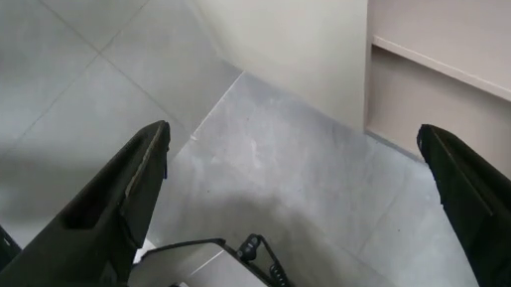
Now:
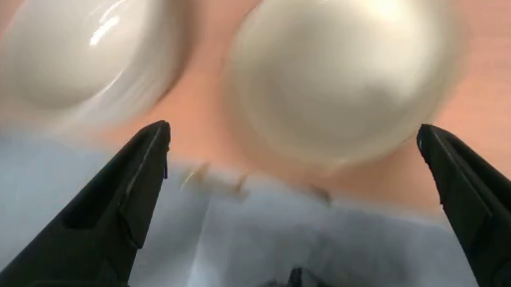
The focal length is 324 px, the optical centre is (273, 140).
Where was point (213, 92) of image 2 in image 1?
out of view
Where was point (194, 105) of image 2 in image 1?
out of view
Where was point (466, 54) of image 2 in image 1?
out of view
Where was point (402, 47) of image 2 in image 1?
out of view
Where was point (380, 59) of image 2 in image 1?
out of view
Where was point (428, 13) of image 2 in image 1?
out of view
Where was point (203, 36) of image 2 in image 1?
out of view
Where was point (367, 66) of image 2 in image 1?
out of view
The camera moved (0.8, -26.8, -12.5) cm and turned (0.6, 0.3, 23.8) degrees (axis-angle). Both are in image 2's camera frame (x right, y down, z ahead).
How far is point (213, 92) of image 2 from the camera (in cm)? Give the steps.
In image 1: out of view, so can't triangulate
Depth ≈ 28.0 cm
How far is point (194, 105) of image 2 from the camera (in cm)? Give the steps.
In image 1: out of view, so can't triangulate
Depth ≈ 28.2 cm
